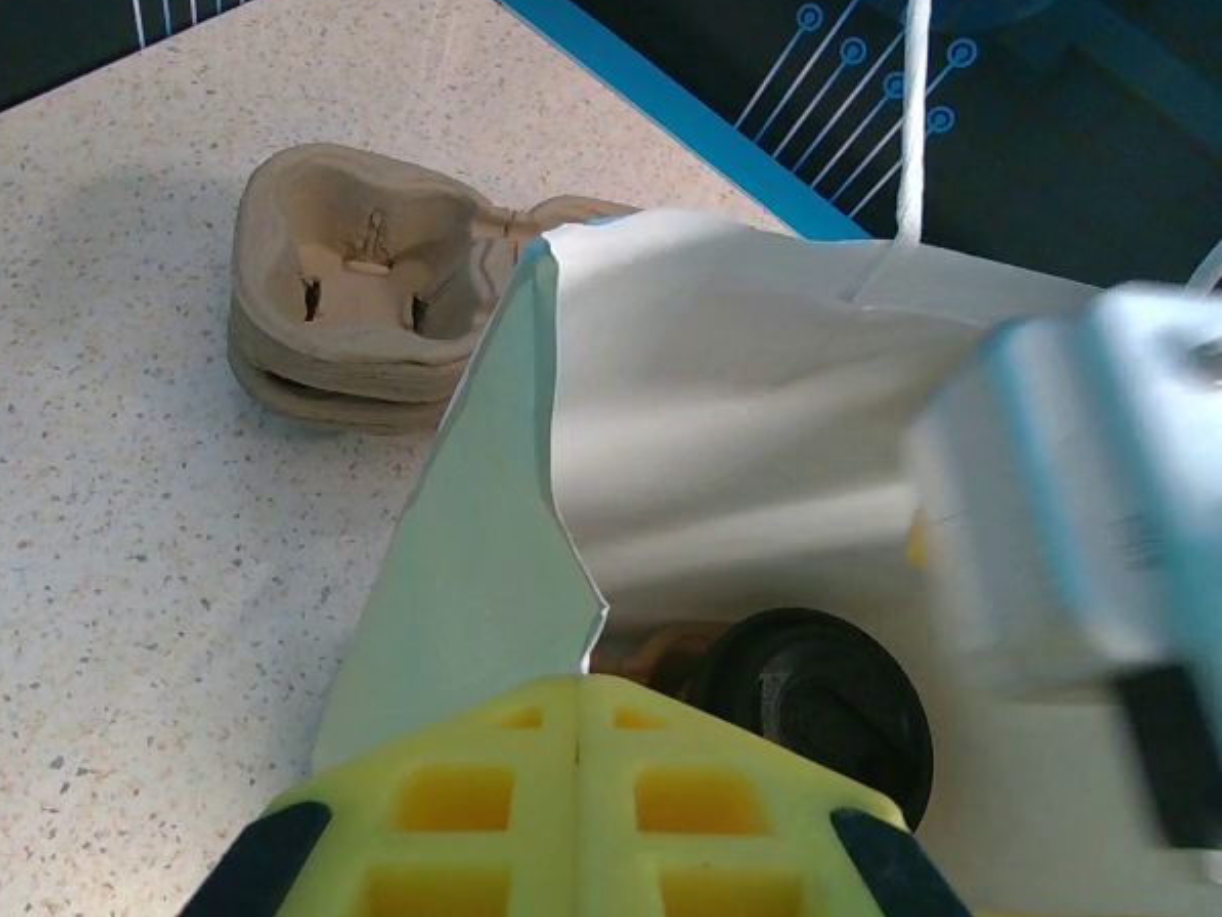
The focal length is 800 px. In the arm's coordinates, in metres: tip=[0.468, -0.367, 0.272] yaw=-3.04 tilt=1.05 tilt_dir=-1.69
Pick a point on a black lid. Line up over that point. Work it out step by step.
Black lid: pixel (821, 705)
Where the gripper would land: (346, 844)
Gap right in the picture ≈ 0.146 m
Gap up in the picture ≈ 0.042 m
Picture right, in the arm's axes = (cos(yaw), sin(yaw)) = (cos(-3.04), sin(-3.04)) = (-0.995, -0.101)
Picture up, in the arm's axes = (-sin(yaw), cos(yaw)) = (0.101, -0.995)
Move = gap right * picture right + gap up * picture up = 0.146 * (-0.995, -0.101) + 0.042 * (0.101, -0.995) = (-0.141, -0.057) m
New position = tip + move = (0.468, -0.367) + (-0.141, -0.057) = (0.327, -0.424) m
Distance to move = sqrt((-0.141)^2 + (-0.057)^2) = 0.152 m
Lined up already (within 0.02 m)? 0.152 >= 0.02, so no
